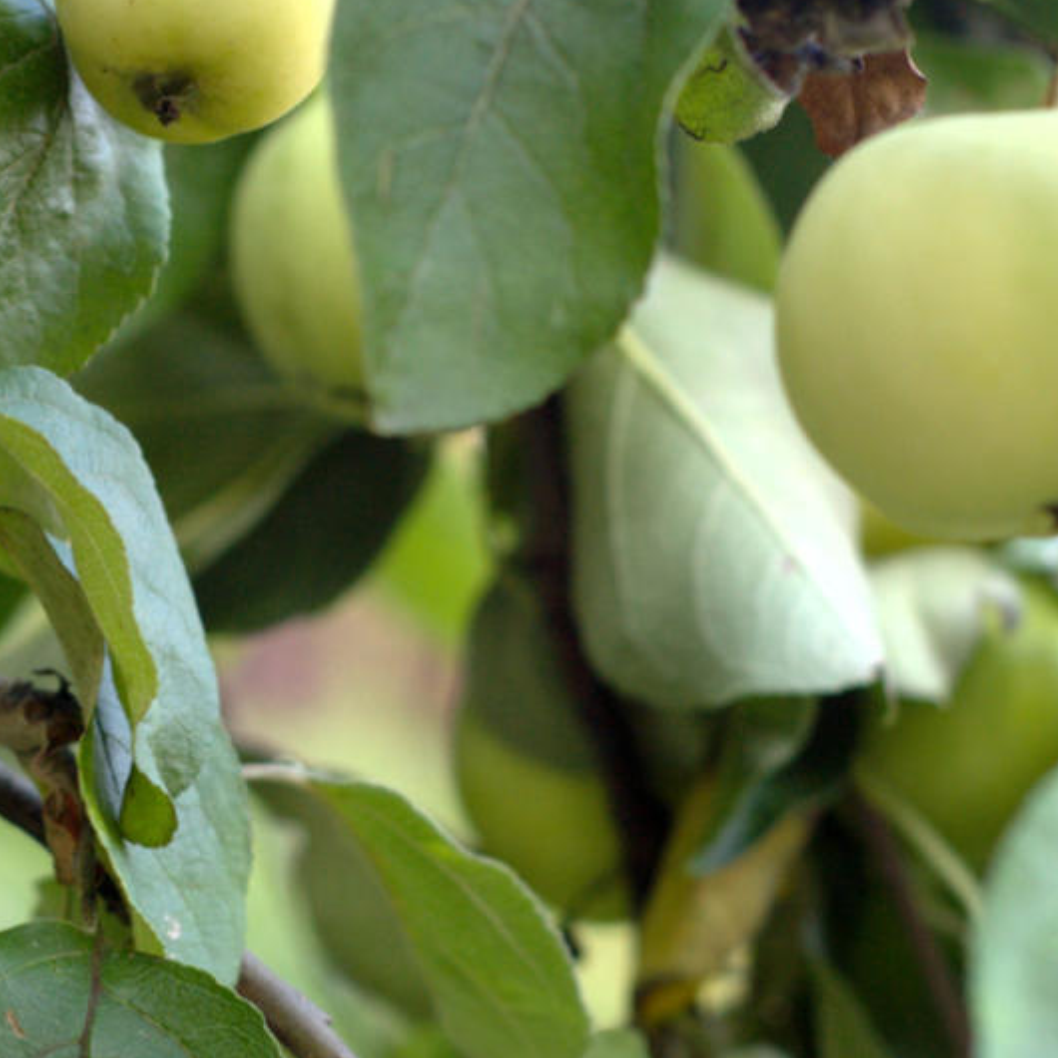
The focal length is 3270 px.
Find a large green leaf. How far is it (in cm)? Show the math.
Pixel: (140, 655)
Edge pixels: (40, 372), (232, 977)
Apparent span = sqrt((232 - 40)^2 + (977 - 372)^2) = 635 px
Real span ≈ 7.4 cm
Depth = focal length * real span / apparent span = 3270 * 7.4 / 635 = 38.1 cm
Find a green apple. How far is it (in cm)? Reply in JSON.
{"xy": [1025, 320], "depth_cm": 35.5}
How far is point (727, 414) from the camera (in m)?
0.587
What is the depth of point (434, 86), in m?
0.355
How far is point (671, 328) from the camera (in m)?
0.601
